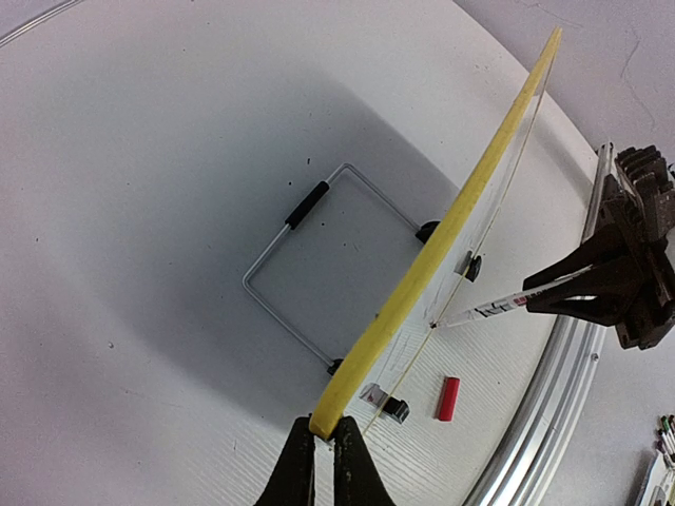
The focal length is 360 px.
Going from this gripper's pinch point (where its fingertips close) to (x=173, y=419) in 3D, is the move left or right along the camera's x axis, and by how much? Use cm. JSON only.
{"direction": "left", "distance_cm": 11.3}

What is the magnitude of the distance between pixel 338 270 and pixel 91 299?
20.4 cm

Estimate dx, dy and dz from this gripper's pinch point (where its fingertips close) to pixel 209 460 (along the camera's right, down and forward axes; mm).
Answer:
(-88, 105, 129)

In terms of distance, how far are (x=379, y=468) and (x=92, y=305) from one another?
26.3cm

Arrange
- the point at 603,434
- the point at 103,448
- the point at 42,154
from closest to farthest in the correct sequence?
the point at 103,448 < the point at 42,154 < the point at 603,434

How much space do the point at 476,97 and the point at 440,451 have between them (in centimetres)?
46.0

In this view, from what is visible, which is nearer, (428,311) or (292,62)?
(428,311)

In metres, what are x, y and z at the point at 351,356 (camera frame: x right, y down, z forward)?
(0.005, 0.023, 0.074)

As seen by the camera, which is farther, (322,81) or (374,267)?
(322,81)

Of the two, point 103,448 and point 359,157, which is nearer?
point 103,448

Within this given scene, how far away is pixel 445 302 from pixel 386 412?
123 mm

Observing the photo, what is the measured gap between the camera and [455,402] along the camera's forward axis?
29.1cm

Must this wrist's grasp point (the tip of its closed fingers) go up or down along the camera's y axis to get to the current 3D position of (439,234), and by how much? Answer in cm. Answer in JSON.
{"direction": "up", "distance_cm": 5.5}

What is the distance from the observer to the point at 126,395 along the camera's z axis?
218mm

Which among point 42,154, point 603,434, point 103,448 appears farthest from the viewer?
point 603,434

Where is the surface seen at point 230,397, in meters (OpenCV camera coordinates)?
(-0.073, 0.112, 0.244)

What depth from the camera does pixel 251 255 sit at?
0.285m

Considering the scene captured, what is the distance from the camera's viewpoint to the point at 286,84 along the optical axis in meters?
0.356

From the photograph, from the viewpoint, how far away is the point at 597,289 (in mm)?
185

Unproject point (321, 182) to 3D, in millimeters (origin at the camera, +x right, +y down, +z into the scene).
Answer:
(-7, -58, 322)

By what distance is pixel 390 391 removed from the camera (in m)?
0.284

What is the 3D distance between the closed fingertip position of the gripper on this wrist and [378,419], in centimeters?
20.4

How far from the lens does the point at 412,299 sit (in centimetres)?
8.0

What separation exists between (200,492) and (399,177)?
1.111 ft

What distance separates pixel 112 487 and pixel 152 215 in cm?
21.7

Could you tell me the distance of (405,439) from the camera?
27.5 cm

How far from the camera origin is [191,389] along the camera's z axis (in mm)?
236
